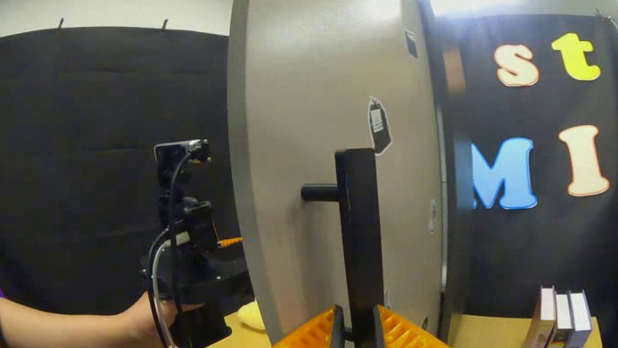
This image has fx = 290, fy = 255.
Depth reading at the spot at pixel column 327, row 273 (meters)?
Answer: 0.157 m
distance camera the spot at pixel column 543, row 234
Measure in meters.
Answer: 0.683 m
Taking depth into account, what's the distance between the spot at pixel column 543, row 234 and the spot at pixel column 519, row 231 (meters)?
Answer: 0.092 m
